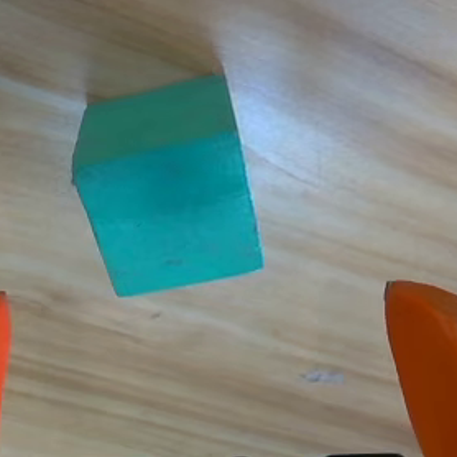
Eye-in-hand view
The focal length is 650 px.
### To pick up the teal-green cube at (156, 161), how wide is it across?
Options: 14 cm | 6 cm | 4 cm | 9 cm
4 cm

